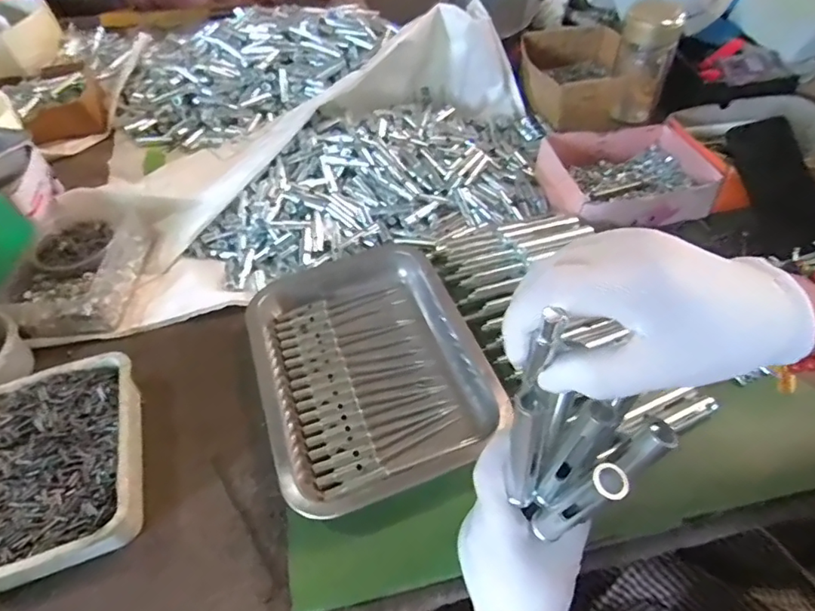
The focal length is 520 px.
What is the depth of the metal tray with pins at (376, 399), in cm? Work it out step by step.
Endpoints: (275, 468), (498, 380)
Real span ~ 22.5 cm
Span in pixels = sqrt((498 - 275)**2 + (468 - 380)**2) = 240 px
Depth = focal length * real span / span in pixels = 520 * 22.5 / 240 = 48.8 cm
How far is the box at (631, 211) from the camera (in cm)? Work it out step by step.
Endpoints: (541, 189), (732, 167)
Real span ~ 23.2 cm
Span in pixels = sqrt((732 - 541)**2 + (189 - 167)**2) = 192 px
Depth = focal length * real span / span in pixels = 520 * 23.2 / 192 = 62.8 cm
